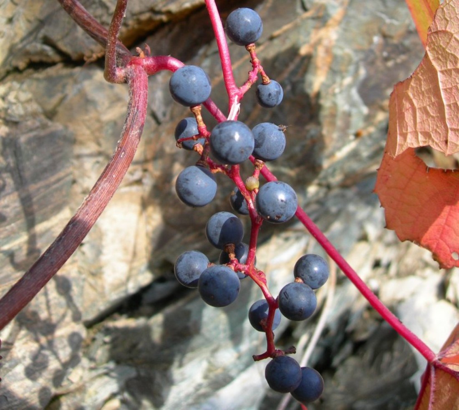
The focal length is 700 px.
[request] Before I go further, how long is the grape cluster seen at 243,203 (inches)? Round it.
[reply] 3 inches.
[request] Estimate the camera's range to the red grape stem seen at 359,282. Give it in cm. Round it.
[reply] 17 centimeters.
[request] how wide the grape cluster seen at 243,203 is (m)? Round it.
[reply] 0.03 meters.
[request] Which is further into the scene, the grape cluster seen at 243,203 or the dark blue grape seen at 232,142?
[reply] The grape cluster.
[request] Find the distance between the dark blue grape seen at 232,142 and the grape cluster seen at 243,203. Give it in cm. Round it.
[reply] 3 centimeters.
